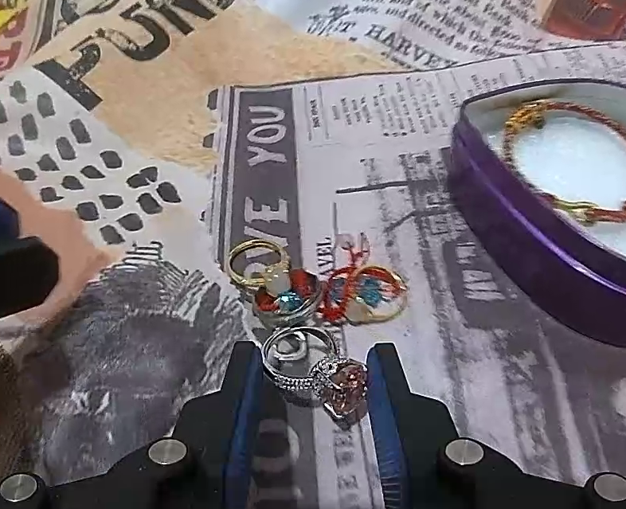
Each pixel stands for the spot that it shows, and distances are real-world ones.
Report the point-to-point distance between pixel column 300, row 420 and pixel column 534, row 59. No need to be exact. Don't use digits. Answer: twenty centimetres
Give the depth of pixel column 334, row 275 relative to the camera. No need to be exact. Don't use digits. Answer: sixteen centimetres
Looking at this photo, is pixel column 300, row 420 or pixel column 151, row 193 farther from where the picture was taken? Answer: pixel column 151, row 193
